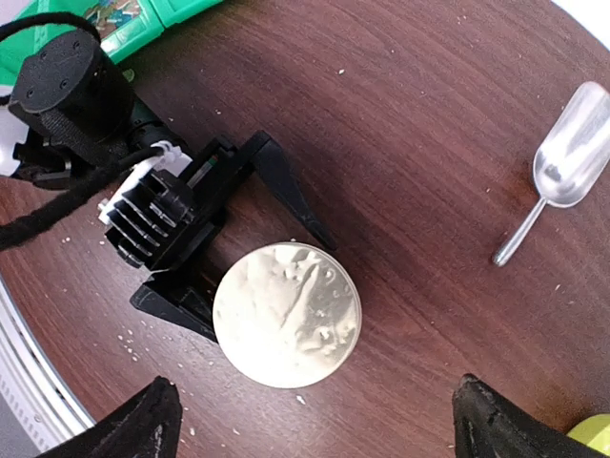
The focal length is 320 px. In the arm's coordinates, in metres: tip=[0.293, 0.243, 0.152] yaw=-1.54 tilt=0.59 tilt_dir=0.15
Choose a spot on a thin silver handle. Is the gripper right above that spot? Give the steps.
Thin silver handle: pixel (502, 255)
Going straight down, the gripper lands at: (326, 351)
Gap right in the image ≈ 0.135 m
Gap up in the image ≈ 0.052 m
Image right, in the arm's axes = (cos(yaw), sin(yaw)) = (cos(-1.54), sin(-1.54)) = (0.031, -1.000)
Image up, in the arm's axes = (-sin(yaw), cos(yaw)) = (1.000, 0.031)
Move = gap right * image right + gap up * image up = 0.135 * (0.031, -1.000) + 0.052 * (1.000, 0.031) = (0.056, -0.133) m
New position = tip + move = (0.293, 0.243) + (0.056, -0.133) = (0.349, 0.110) m
Distance to move = sqrt(0.056^2 + (-0.133)^2) = 0.144 m
Lined up (within 0.02 m)? 0.144 >= 0.02, so no
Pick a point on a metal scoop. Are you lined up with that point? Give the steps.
Metal scoop: pixel (570, 159)
Going straight down, the gripper lands at: (326, 351)
Gap right in the image ≈ 0.206 m
Gap up in the image ≈ 0.124 m
Image right, in the arm's axes = (cos(yaw), sin(yaw)) = (cos(-1.54), sin(-1.54)) = (0.031, -1.000)
Image up, in the arm's axes = (-sin(yaw), cos(yaw)) = (1.000, 0.031)
Move = gap right * image right + gap up * image up = 0.206 * (0.031, -1.000) + 0.124 * (1.000, 0.031) = (0.130, -0.202) m
New position = tip + move = (0.293, 0.243) + (0.130, -0.202) = (0.423, 0.041) m
Distance to move = sqrt(0.130^2 + (-0.202)^2) = 0.240 m
Lined up (within 0.02 m)? 0.240 >= 0.02, so no
